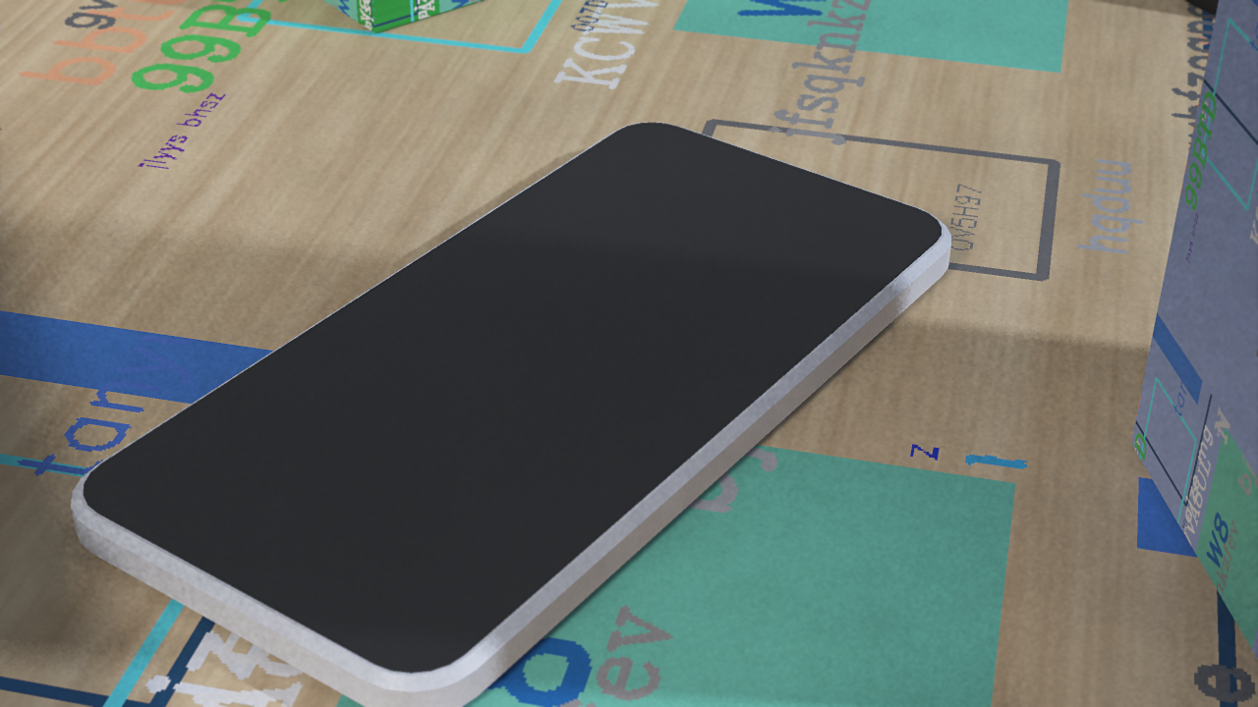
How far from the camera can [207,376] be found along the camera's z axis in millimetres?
335

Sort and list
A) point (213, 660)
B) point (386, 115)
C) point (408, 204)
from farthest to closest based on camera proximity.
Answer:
point (386, 115), point (408, 204), point (213, 660)

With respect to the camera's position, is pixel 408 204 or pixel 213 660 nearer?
pixel 213 660

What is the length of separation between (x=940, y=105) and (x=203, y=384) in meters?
0.175

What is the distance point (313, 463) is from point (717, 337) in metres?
0.073

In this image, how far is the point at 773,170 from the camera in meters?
0.380

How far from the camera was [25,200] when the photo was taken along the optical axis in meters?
0.383

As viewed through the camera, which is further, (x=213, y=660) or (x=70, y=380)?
(x=70, y=380)

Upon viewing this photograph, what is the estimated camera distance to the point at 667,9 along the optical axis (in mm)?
461

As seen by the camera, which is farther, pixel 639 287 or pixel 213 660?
pixel 639 287

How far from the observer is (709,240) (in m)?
0.359

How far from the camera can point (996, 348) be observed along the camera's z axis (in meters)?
0.346

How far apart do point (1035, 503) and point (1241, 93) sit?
7.3cm

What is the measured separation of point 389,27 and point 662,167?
98 mm

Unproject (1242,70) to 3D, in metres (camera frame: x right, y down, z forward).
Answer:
(0.085, -0.039, 0.271)

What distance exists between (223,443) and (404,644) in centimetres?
5.6

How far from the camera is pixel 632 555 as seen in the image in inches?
11.62

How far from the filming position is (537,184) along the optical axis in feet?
1.229

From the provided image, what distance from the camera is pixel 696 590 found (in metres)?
0.291

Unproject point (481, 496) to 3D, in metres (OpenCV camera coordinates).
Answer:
(-0.022, 0.022, 0.296)

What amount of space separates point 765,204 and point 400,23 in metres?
0.121

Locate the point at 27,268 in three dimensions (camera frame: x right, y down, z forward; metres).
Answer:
(-0.111, -0.016, 0.363)

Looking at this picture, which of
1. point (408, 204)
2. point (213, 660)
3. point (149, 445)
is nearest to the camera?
point (213, 660)
